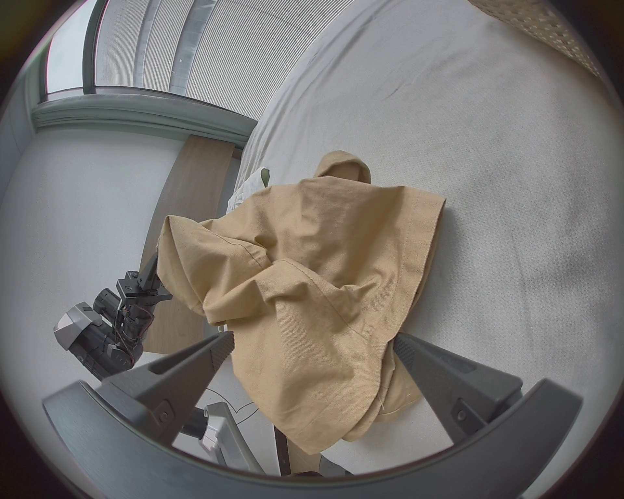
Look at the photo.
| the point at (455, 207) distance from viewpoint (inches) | 4 |
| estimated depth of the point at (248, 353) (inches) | 5 |
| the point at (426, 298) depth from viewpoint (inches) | 4 |
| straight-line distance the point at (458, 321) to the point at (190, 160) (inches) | 57 |
